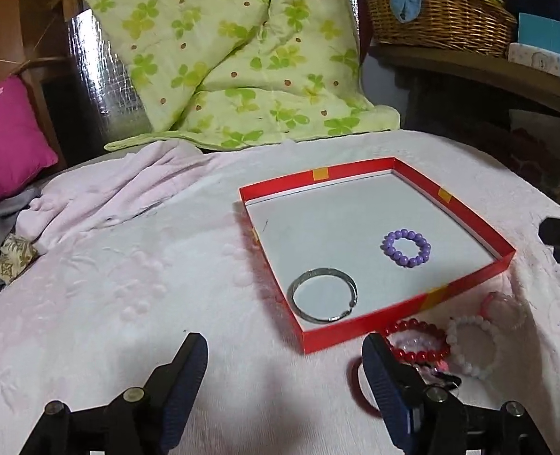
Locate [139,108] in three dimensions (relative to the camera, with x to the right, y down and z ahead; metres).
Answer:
(-0.473, -0.419, 0.841)

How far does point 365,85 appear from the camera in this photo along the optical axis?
3.277ft

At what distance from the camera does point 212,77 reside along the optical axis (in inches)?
30.79

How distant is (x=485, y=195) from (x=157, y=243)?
0.532 m

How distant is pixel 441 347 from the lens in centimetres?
19.9

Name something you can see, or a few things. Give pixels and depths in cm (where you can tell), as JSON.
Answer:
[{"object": "shallow red box lid", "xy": [466, 280], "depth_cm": 23.2}, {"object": "green clover quilt", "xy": [231, 44], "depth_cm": 76.1}, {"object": "wooden shelf", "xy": [518, 82]}, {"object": "silver bangle", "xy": [322, 294]}, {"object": "wicker basket", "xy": [438, 16]}, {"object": "purple bead bracelet", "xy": [406, 247]}]

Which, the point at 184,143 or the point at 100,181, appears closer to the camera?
the point at 100,181

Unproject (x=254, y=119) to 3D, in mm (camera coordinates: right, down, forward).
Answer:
(-71, -302, 763)

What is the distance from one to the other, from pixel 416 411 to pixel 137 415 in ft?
0.255

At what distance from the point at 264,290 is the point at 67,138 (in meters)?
0.922

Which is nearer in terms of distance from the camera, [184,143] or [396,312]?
[396,312]

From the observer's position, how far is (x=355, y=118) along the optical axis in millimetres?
711

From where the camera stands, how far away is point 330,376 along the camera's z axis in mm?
201

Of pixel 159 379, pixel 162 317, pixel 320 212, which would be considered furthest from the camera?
pixel 320 212

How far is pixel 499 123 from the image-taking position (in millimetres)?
723

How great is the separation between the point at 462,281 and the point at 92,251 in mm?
511

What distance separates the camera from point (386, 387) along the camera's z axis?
0.077 m

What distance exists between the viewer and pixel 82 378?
20.9cm
